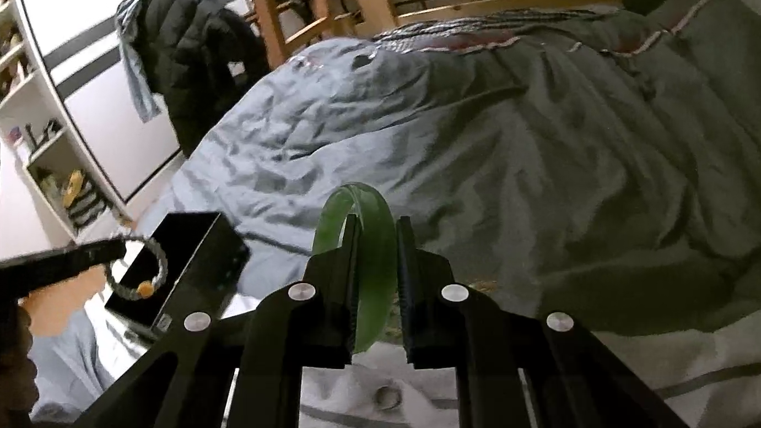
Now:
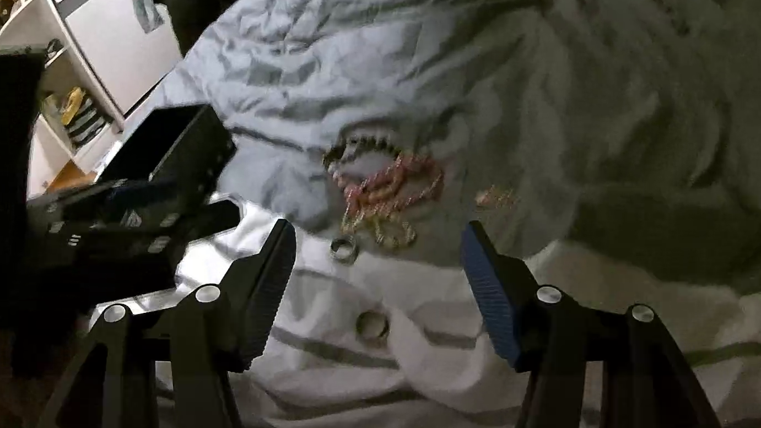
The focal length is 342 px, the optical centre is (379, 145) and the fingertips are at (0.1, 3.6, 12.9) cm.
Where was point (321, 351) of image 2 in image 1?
[346, 421]
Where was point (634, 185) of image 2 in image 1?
[603, 260]
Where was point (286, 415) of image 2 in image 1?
out of view
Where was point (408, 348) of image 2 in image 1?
[418, 413]
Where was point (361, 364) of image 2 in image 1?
out of view
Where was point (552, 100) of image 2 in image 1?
[527, 192]
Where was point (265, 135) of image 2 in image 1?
[277, 241]
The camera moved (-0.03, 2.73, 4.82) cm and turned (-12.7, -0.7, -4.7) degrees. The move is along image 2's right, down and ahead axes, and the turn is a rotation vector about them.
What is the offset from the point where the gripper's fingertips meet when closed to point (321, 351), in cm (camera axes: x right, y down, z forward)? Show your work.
In image 1: (346, 421)
Lens distortion: too large to triangulate
Depth ≈ 18.3 cm
Right of the camera ≈ -3.7 cm
Down from the camera ≈ 12.9 cm
Offset = (right, down, depth) - fingertips = (-3.7, 12.9, 18.3) - (0.1, 3.6, 12.9) = (-3.8, 9.3, 5.4) cm
Between the fingers? no
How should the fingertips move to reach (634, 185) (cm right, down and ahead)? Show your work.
In image 1: (603, 260)
Lens distortion: too large to triangulate
Depth ≈ 18.2 cm
Right of the camera ≈ 17.2 cm
Down from the camera ≈ 2.7 cm
Offset = (right, down, depth) - fingertips = (17.2, 2.7, 18.2) - (0.1, 3.6, 12.9) = (17.1, -0.9, 5.3) cm
Between the fingers? no
